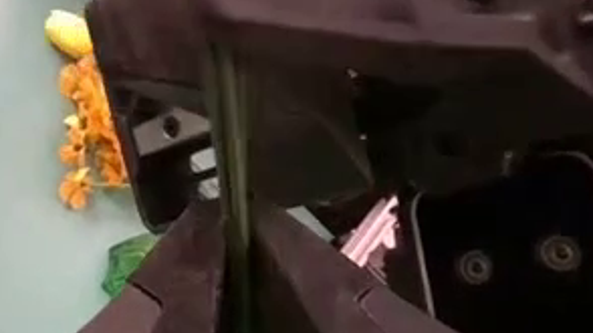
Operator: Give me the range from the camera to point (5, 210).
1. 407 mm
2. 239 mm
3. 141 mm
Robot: 1
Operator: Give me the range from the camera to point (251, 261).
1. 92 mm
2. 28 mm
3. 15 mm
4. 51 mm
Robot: 1
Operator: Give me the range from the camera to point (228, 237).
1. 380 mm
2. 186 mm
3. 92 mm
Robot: 3
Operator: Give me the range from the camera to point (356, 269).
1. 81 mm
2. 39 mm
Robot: 1
